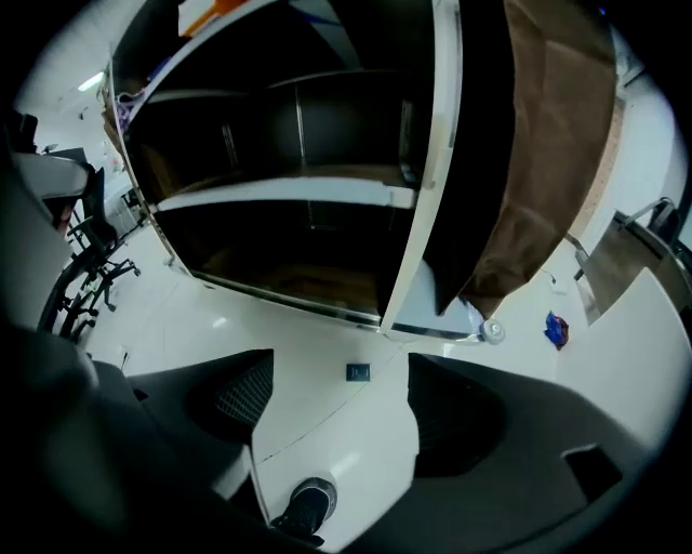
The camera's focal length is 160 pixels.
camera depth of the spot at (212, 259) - 57.9 cm.
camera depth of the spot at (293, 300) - 43.3 cm.
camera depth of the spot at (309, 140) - 48.1 cm.
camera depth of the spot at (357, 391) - 42.1 cm.
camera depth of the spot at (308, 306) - 42.2 cm.
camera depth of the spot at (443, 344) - 48.8 cm.
